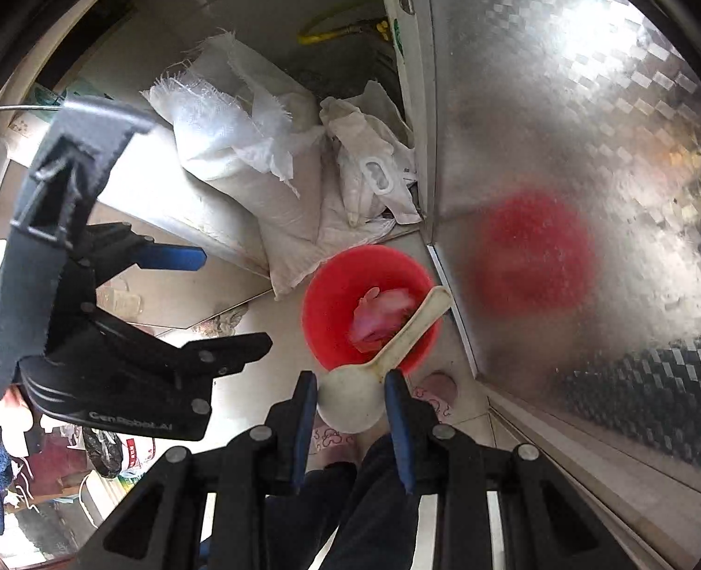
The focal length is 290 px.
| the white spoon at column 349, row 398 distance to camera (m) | 0.114 |
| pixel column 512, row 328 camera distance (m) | 0.264 |
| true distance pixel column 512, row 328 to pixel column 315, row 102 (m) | 0.411 |
